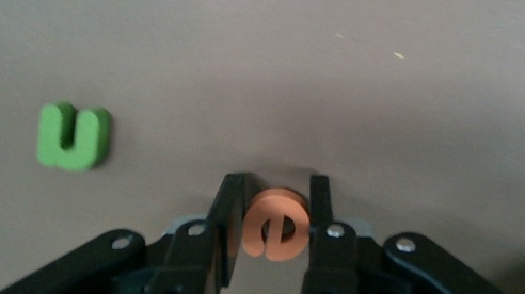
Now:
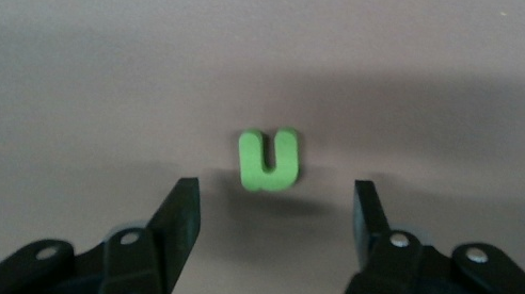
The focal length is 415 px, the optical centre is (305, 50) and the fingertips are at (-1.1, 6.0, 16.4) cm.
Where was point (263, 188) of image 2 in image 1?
[58, 165]
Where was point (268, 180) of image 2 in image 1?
[64, 157]
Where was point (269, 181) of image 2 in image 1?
[65, 159]
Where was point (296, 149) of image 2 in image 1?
[97, 131]
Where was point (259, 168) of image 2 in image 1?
[57, 144]
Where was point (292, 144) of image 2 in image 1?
[95, 125]
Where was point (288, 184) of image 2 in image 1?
[83, 165]
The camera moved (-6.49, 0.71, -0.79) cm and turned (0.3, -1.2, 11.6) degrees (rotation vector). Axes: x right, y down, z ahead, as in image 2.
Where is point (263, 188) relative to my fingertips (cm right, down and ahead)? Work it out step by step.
In image 1: (58, 165)
Lens distortion: small
With the camera's turn undone = (58, 165) rotated by (-0.3, 1.2, -11.6) degrees = (97, 212)
Disparity in x = 97 - 263 = -166 px
Pixels from centre = 97 - 305 = -208 px
Depth = (focal length * move right - pixels from centre * move ahead) / disparity = (415 * (-6.49) - (-208) * (-0.79)) / (-166) = (-2693.35 - 164.32) / (-166) = -2857.67 / (-166) = 17.2 cm
Right of the camera = (x - centre x) * depth / focal length = (263 - 305) * 17.2 / 415 = -1.7 cm
Down from the camera = (y - centre y) * depth / focal length = (188 - 50) * 17.2 / 415 = 5.7 cm
Offset = (right, down, depth) - fingertips = (-1.7, 5.7, 17.2) - (-1.1, 6.0, 16.4) = (-0.6, -0.3, 0.8) cm
Would closing now pinch that exact spot? maybe
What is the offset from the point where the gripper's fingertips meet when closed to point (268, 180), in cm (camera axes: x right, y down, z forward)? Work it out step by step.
In image 1: (64, 157)
Lens distortion: small
With the camera's turn undone = (64, 157) rotated by (-0.3, 1.2, -11.6) degrees = (101, 203)
Disparity in x = 101 - 268 = -167 px
Pixels from centre = 101 - 305 = -204 px
Depth = (focal length * move right - pixels from centre * move ahead) / disparity = (415 * (-6.49) - (-204) * (-0.79)) / (-167) = (-2693.35 - 161.16) / (-167) = -2854.51 / (-167) = 17.1 cm
Right of the camera = (x - centre x) * depth / focal length = (268 - 305) * 17.1 / 415 = -1.5 cm
Down from the camera = (y - centre y) * depth / focal length = (180 - 50) * 17.1 / 415 = 5.4 cm
Offset = (right, down, depth) - fingertips = (-1.5, 5.4, 17.1) - (-1.1, 6.0, 16.4) = (-0.4, -0.6, 0.7) cm
Would closing now pinch that exact spot? maybe
